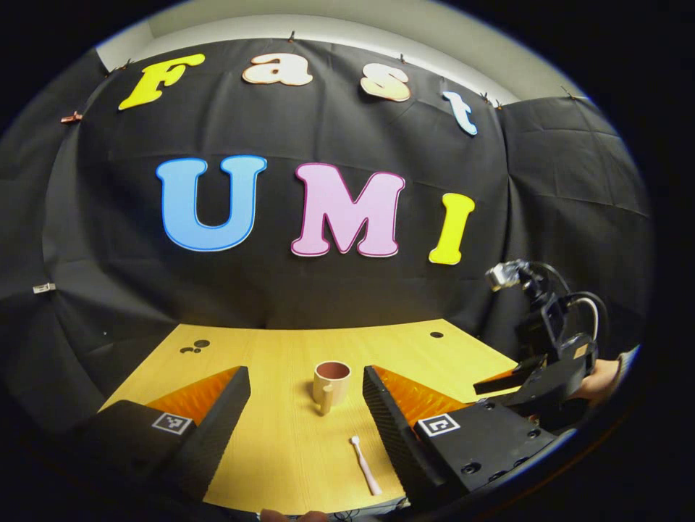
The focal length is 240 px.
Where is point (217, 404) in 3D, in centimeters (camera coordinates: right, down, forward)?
(-5.9, 8.0, 7.8)

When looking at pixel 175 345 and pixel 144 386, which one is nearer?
pixel 144 386

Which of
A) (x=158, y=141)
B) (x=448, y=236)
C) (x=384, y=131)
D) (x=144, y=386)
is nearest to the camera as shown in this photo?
(x=144, y=386)

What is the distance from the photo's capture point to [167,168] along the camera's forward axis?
45.6cm

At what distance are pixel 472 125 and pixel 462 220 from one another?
531 millimetres

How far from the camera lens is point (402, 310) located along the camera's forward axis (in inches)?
32.23

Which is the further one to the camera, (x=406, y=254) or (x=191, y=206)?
(x=406, y=254)

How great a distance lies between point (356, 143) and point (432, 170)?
0.29m

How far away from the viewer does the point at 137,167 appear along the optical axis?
41.1cm

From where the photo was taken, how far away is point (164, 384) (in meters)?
0.34

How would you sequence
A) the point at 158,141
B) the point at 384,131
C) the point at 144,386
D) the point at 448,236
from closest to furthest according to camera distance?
the point at 144,386 < the point at 158,141 < the point at 384,131 < the point at 448,236

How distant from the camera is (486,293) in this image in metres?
0.94

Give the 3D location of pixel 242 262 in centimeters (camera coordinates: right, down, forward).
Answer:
(-29.7, 0.2, 60.9)

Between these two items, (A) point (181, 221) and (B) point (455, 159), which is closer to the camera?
(A) point (181, 221)

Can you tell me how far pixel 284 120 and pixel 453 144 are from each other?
640 millimetres

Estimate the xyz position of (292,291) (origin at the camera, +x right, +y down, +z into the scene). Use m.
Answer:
(-0.166, 0.103, 0.680)

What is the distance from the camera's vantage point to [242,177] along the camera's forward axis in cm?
54.5

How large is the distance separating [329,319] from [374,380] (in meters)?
0.64

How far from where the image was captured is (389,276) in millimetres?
765

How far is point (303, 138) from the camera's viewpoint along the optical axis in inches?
22.75

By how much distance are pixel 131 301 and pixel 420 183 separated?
3.428ft

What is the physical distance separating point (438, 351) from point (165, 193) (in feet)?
3.26

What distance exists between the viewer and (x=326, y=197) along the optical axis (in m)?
0.64
